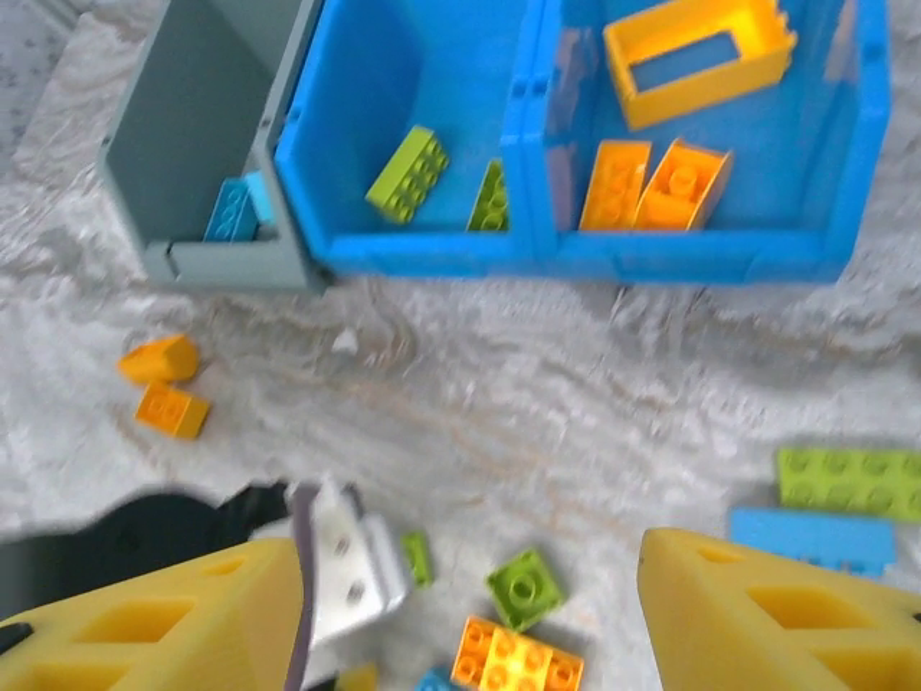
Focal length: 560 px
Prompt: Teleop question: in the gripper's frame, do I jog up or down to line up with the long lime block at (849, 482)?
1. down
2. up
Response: 1. down

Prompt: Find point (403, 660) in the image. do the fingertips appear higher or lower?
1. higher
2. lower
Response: 1. higher

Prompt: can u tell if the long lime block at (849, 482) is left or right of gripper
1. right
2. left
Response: 1. right

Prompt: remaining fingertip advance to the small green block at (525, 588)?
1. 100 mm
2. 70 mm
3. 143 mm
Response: 3. 143 mm

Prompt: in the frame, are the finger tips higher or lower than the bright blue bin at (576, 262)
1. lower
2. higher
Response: 1. lower

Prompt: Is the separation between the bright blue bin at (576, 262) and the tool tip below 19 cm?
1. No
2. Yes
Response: 1. No

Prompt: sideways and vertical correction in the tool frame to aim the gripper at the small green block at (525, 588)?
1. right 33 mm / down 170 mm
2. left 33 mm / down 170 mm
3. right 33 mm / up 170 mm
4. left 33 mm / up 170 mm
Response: 1. right 33 mm / down 170 mm

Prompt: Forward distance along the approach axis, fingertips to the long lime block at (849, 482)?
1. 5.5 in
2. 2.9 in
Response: 1. 5.5 in

